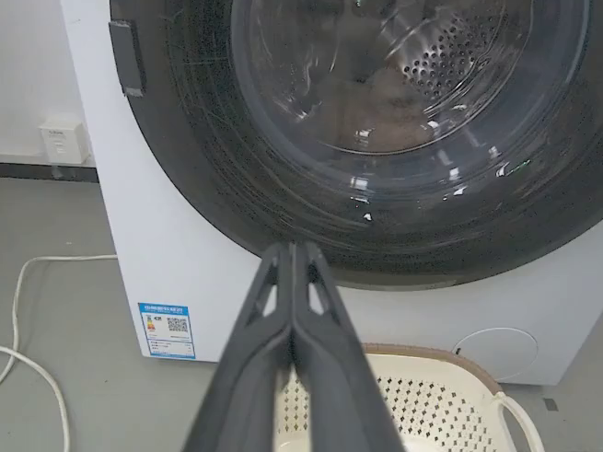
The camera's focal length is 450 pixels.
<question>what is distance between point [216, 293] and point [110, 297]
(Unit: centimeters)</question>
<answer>It comes to 32.8 cm.</answer>
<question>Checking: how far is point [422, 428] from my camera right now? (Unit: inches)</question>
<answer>22.9 in or so.</answer>
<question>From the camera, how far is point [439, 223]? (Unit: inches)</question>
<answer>17.7 in.</answer>
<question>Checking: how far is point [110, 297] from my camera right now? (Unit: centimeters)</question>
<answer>Around 80.2 cm.</answer>
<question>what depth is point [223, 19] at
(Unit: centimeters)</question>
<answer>The camera is 39.8 cm from point [223, 19].</answer>
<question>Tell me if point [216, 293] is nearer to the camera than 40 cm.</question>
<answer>No.</answer>
